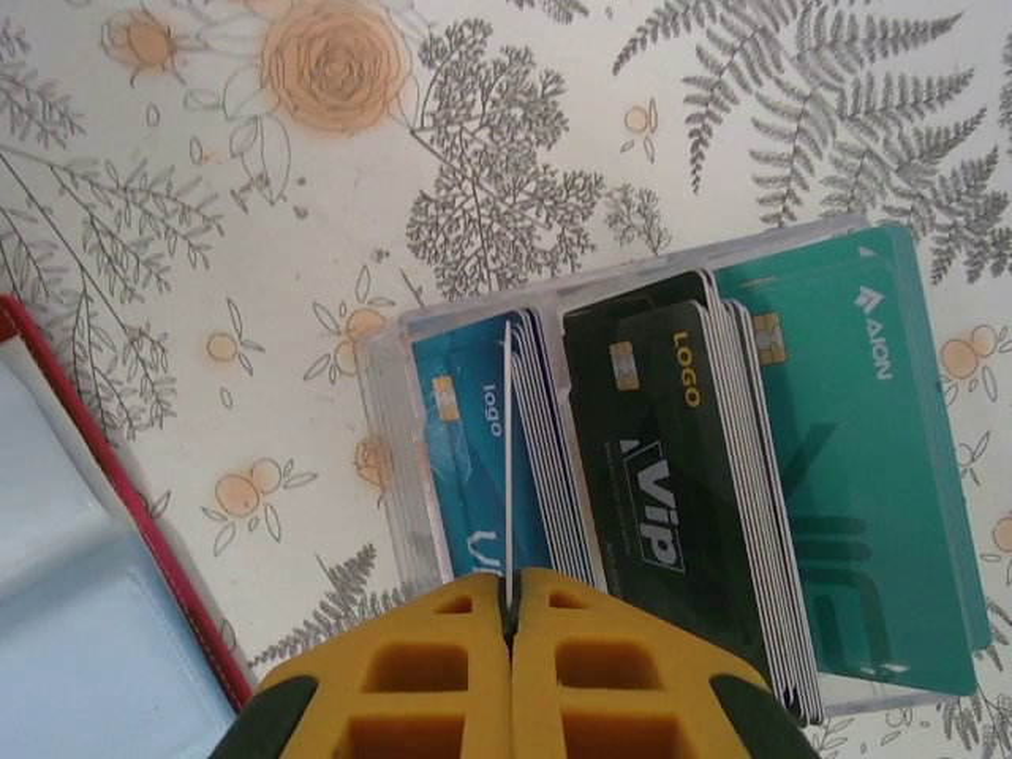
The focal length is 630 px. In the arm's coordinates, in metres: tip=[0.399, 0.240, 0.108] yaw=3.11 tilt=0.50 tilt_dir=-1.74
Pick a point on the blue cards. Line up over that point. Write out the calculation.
Blue cards: at (459, 475)
Spot straight below the gripper: (494, 531)
Offset right in the image: about -0.007 m
Offset up in the image: about 0.014 m
Image right, in the arm's axes = (cos(yaw), sin(yaw)) = (cos(3.11), sin(3.11)) = (-1.000, 0.032)
Image up, in the arm's axes = (-sin(yaw), cos(yaw)) = (-0.032, -1.000)
Move = offset right * image right + offset up * image up = -0.007 * (-1.000, 0.032) + 0.014 * (-0.032, -1.000) = (0.007, -0.014) m
Goal = tip + move = (0.399, 0.240) + (0.007, -0.014) = (0.406, 0.226) m
Length of the move = sqrt(0.007^2 + (-0.014)^2) = 0.016 m
Lined up before the move (within 0.02 m)? 0.016 < 0.02, so yes
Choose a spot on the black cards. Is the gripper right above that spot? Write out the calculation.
Black cards: at (649, 475)
Spot straight below the gripper: (494, 531)
Offset right in the image: about 0.036 m
Offset up in the image: about 0.014 m
Image right, in the arm's axes = (cos(yaw), sin(yaw)) = (cos(3.11), sin(3.11)) = (-1.000, 0.032)
Image up, in the arm's axes = (-sin(yaw), cos(yaw)) = (-0.032, -1.000)
Move = offset right * image right + offset up * image up = 0.036 * (-1.000, 0.032) + 0.014 * (-0.032, -1.000) = (-0.036, -0.013) m
Goal = tip + move = (0.399, 0.240) + (-0.036, -0.013) = (0.363, 0.227) m
Length of the move = sqrt((-0.036)^2 + (-0.013)^2) = 0.038 m
Lined up (within 0.02 m)? 0.038 >= 0.02, so no
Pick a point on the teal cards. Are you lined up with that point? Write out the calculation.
Teal cards: at (854, 460)
Spot straight below the gripper: (494, 531)
Offset right in the image: about 0.073 m
Offset up in the image: about 0.018 m
Image right, in the arm's axes = (cos(yaw), sin(yaw)) = (cos(3.11), sin(3.11)) = (-1.000, 0.032)
Image up, in the arm's axes = (-sin(yaw), cos(yaw)) = (-0.032, -1.000)
Move = offset right * image right + offset up * image up = 0.073 * (-1.000, 0.032) + 0.018 * (-0.032, -1.000) = (-0.074, -0.016) m
Goal = tip + move = (0.399, 0.240) + (-0.074, -0.016) = (0.325, 0.224) m
Length of the move = sqrt((-0.074)^2 + (-0.016)^2) = 0.076 m
Lined up (within 0.02 m)? 0.076 >= 0.02, so no
